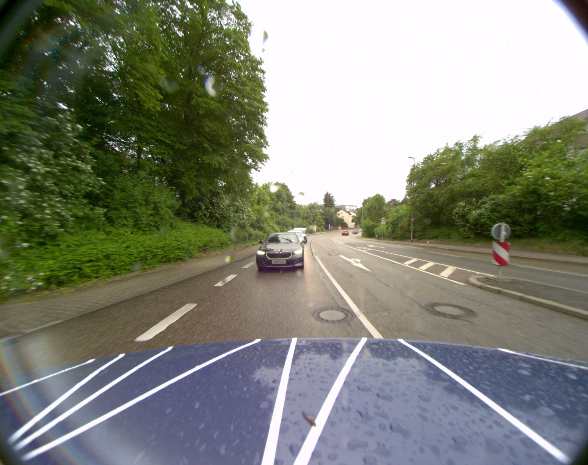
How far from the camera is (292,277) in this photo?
762 cm

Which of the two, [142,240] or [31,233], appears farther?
[142,240]

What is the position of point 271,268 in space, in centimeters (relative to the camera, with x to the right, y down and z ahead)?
(-86, 124, 749)

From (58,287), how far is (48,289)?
7.0 inches

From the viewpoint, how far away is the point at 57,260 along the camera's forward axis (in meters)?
5.23

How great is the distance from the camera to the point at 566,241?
1120 cm

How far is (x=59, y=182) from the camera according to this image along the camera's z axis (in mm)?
5805

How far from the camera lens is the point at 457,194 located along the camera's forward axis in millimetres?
17924

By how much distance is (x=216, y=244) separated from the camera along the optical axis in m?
12.5

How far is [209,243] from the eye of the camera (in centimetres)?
1160

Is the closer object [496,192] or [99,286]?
[99,286]

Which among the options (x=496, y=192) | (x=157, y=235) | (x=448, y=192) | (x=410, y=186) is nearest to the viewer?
(x=157, y=235)

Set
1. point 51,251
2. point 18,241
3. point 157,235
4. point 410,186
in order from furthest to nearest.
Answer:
point 410,186
point 157,235
point 51,251
point 18,241

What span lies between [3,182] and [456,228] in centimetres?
2587

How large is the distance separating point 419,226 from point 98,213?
27.6 metres

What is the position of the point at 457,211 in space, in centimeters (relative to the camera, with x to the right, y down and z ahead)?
(1391, -195, 1773)

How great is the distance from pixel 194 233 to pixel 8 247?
6402 millimetres

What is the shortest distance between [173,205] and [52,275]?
6044mm

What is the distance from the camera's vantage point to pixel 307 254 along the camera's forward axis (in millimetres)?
14819

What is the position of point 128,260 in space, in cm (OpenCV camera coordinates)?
(-548, 85, 681)

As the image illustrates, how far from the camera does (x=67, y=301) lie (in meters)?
4.97

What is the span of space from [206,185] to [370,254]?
11.1 meters

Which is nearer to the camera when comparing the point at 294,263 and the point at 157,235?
the point at 294,263
